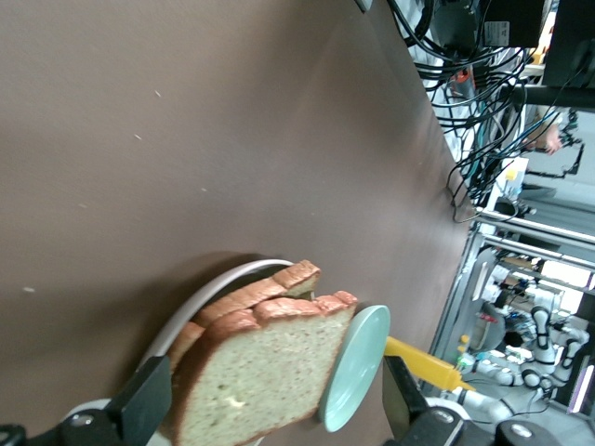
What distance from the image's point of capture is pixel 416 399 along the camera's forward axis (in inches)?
4.53

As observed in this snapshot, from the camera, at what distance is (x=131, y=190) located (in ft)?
0.640

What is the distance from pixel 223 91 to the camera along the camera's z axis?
227 mm

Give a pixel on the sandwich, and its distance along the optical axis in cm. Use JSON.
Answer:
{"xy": [270, 371], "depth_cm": 23.9}

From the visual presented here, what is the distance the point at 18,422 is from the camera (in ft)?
0.590

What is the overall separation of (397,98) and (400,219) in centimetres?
21.8

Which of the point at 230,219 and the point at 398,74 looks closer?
the point at 230,219

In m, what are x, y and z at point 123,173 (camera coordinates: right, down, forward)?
(-0.093, -0.028, 0.188)

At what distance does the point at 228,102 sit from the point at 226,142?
0.084ft

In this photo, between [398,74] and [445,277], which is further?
[445,277]

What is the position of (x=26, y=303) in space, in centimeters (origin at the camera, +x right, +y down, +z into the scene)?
(-12.8, 3.6, 16.7)

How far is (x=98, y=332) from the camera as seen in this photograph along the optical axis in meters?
0.202

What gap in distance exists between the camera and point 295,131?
11.74 inches

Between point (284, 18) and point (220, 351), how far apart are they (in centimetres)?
22.6

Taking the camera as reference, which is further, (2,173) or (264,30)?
(264,30)

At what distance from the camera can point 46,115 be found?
153mm

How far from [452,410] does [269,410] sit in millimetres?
181

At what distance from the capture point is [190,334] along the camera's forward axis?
8.55 inches
